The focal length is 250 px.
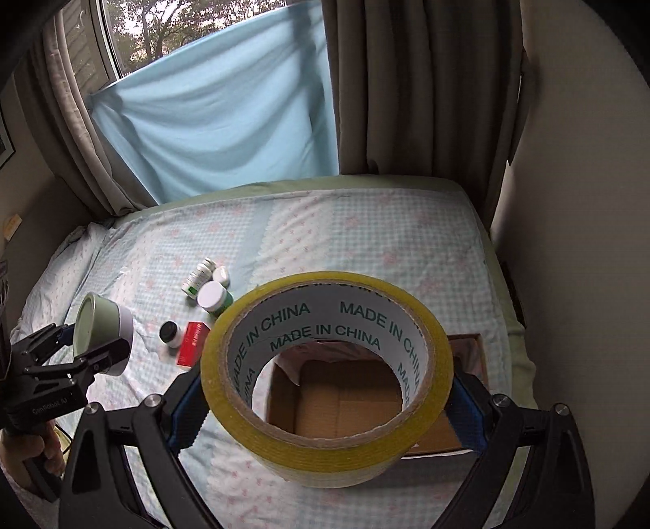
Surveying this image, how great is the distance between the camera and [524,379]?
1.133ft

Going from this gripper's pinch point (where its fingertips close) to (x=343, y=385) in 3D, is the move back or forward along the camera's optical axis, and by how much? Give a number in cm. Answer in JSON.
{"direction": "forward", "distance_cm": 28.5}

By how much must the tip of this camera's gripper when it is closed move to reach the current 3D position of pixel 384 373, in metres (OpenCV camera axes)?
(0.104, 0.131, 0.283)

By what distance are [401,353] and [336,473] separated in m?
0.07

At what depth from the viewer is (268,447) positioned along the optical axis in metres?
0.06

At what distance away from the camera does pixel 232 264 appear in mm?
621

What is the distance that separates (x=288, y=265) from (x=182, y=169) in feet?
2.96

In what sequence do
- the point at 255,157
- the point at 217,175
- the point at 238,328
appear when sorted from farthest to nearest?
1. the point at 217,175
2. the point at 255,157
3. the point at 238,328

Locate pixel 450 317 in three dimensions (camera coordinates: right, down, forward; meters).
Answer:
(0.248, 0.076, 0.446)

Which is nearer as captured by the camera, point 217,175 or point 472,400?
point 472,400

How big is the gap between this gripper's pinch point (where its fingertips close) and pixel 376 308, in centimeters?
3.6

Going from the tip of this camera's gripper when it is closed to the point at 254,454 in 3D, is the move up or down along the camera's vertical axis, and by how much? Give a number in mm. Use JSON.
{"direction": "down", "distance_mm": 17}

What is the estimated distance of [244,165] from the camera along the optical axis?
3.243 ft

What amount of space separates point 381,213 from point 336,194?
149 millimetres

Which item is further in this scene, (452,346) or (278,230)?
(278,230)

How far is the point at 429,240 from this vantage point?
0.56 metres

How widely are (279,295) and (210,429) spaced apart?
1.496 ft

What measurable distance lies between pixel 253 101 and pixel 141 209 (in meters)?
0.81

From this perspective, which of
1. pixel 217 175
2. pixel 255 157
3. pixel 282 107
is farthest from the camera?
pixel 217 175

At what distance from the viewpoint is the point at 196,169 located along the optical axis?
100.6cm

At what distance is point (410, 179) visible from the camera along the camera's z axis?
71.0 cm

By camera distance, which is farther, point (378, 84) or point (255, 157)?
point (255, 157)

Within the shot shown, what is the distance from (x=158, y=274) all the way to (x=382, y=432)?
2.632ft

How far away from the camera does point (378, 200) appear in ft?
2.15

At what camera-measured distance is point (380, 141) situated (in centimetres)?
66.6

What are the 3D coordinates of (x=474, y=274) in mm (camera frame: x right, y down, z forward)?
(335, -9, 486)

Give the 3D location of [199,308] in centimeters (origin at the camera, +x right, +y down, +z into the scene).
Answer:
(-31.2, 7.4, 56.2)
